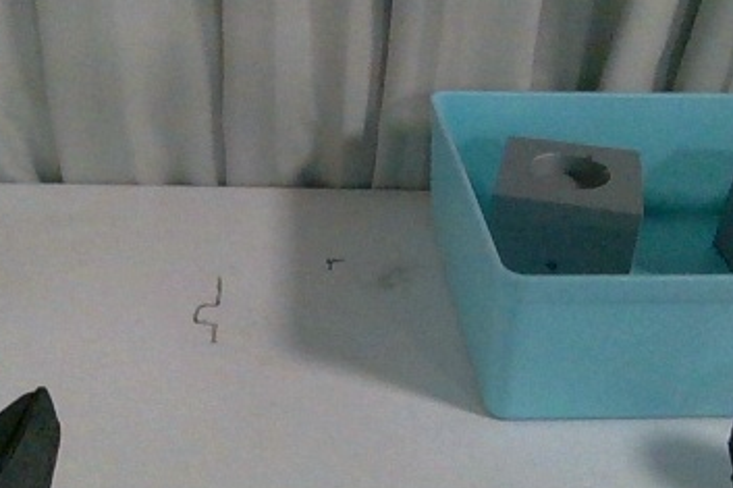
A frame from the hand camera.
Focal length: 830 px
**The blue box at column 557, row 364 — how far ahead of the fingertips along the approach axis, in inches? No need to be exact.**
about 10 inches

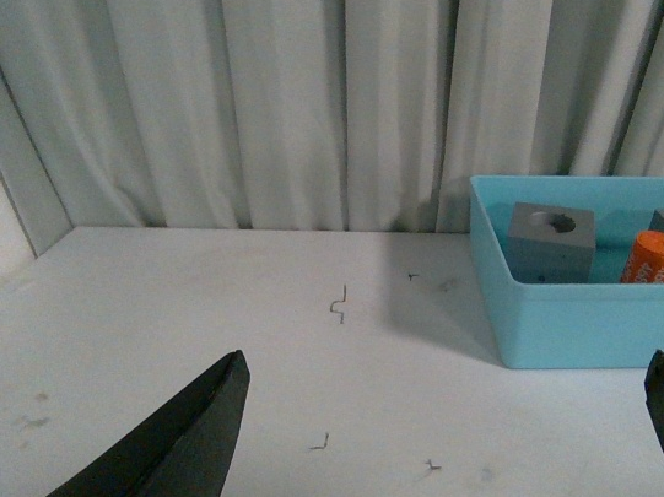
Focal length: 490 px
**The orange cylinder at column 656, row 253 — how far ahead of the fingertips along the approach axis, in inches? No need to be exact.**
about 13 inches

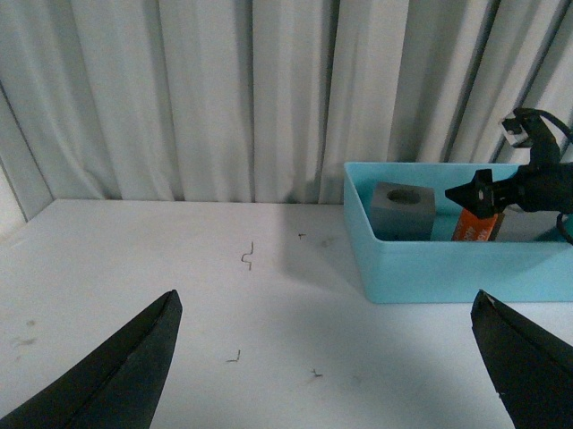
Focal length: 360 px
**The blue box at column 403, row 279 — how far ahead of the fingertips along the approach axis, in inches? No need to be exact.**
about 10 inches

